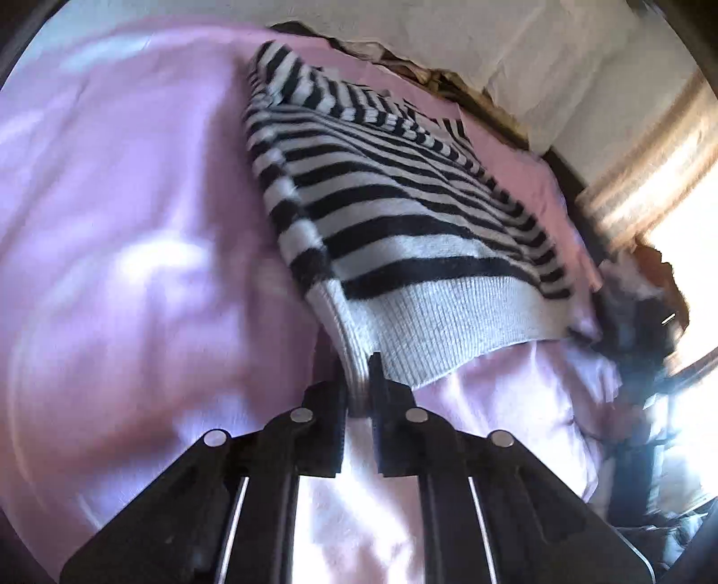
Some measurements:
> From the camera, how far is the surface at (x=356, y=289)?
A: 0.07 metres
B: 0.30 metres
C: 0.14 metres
C
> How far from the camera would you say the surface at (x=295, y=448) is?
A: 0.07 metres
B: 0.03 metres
A
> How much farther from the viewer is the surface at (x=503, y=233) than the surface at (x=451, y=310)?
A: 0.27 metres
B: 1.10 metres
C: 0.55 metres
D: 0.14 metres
D
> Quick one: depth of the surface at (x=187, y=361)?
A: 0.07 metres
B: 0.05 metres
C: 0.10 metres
C
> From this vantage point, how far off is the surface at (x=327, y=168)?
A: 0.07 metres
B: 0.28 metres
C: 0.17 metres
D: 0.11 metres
C
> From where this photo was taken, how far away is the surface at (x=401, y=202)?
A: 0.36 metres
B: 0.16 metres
B
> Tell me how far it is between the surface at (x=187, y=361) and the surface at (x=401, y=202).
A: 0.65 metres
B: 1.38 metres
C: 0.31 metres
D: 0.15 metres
D
